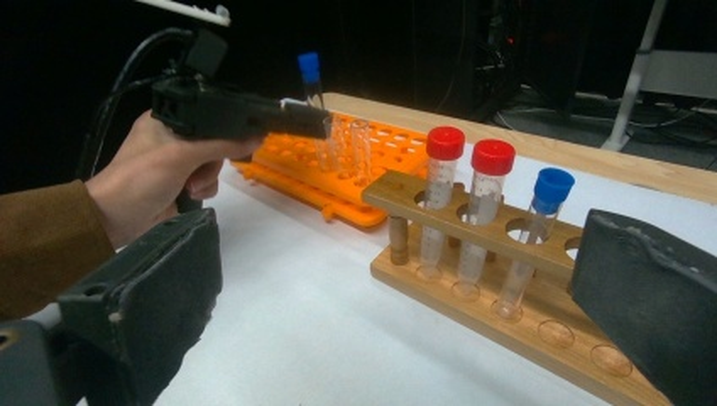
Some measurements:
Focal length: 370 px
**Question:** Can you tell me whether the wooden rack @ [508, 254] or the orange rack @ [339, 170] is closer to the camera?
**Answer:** the wooden rack

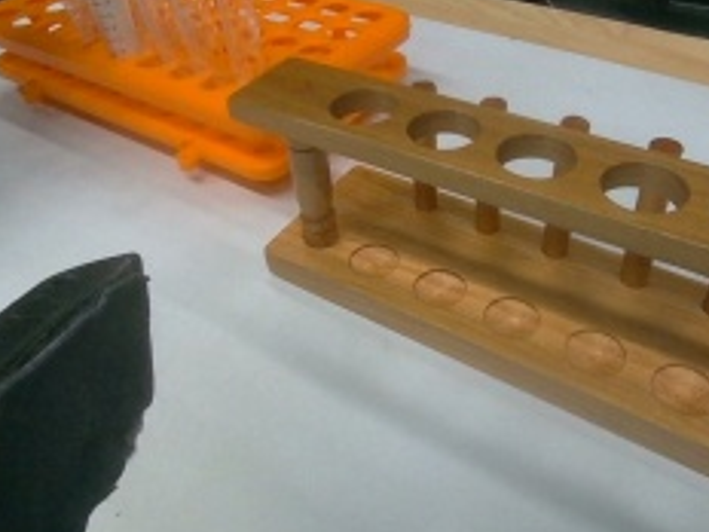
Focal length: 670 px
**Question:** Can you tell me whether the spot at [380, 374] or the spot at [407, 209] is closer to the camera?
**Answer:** the spot at [380, 374]

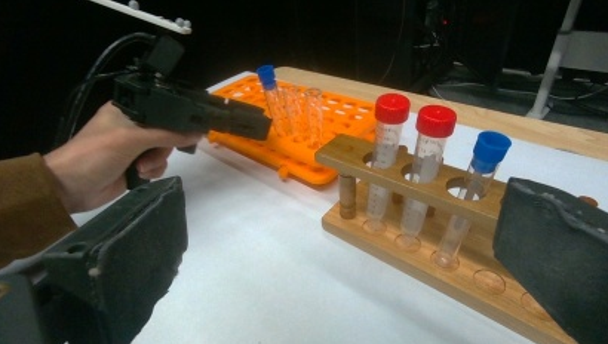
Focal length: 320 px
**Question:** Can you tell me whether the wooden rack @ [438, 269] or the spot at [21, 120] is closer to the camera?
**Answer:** the wooden rack @ [438, 269]

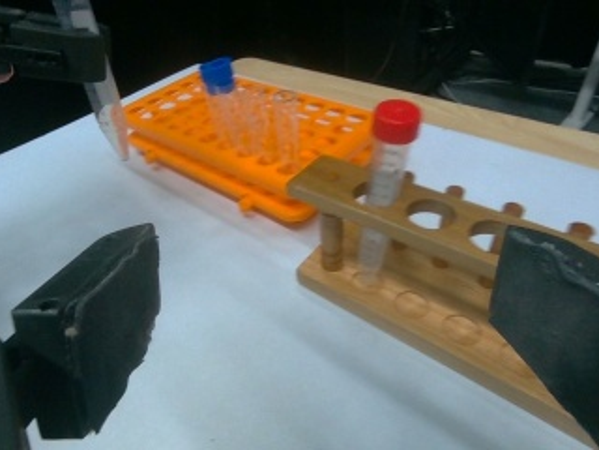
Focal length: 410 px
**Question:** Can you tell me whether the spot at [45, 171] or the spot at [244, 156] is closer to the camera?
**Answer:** the spot at [244, 156]

